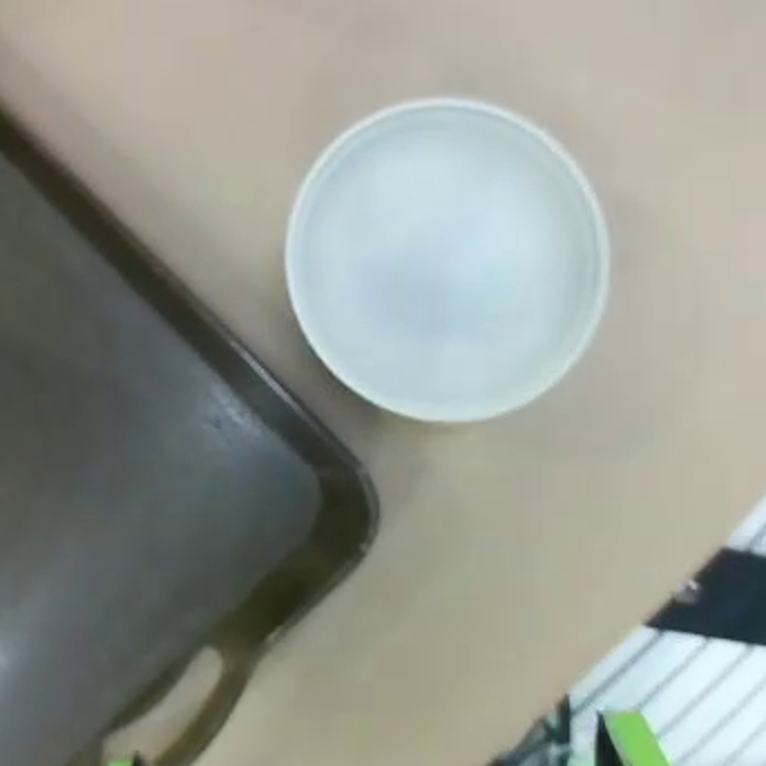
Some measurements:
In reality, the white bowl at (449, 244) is 12.0 cm wide.
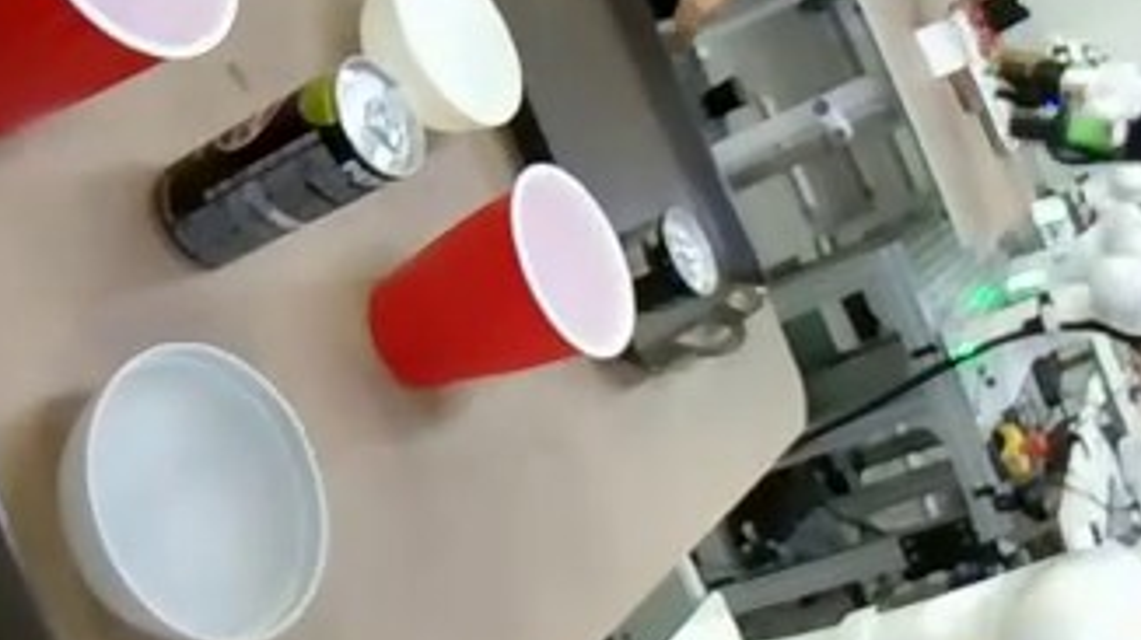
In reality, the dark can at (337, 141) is 4.7 cm wide.
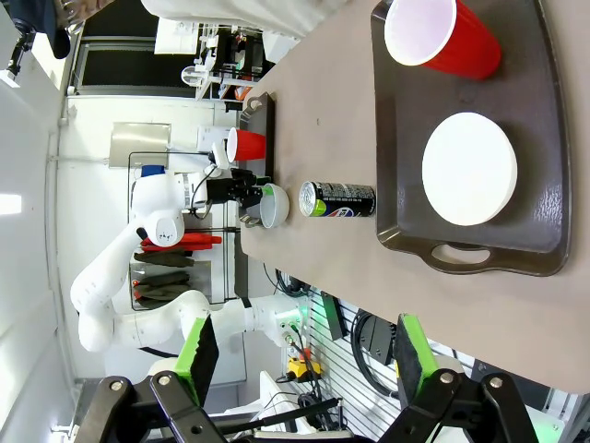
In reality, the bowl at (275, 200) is 7.7 cm wide.
